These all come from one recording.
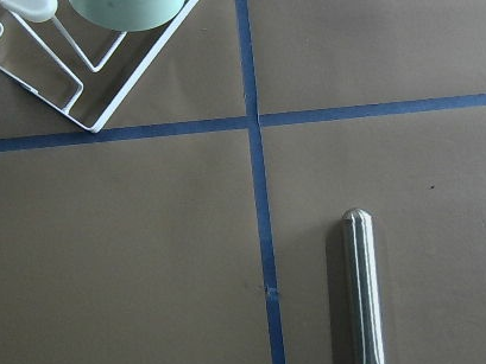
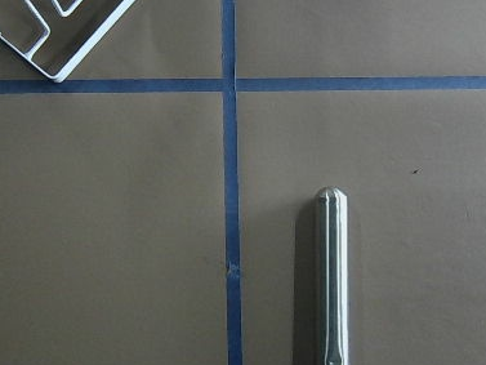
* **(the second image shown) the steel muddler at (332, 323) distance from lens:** 0.412 meters
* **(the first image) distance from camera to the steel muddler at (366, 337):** 0.402 meters
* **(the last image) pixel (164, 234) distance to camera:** 0.426 meters
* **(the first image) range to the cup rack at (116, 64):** 0.439 meters
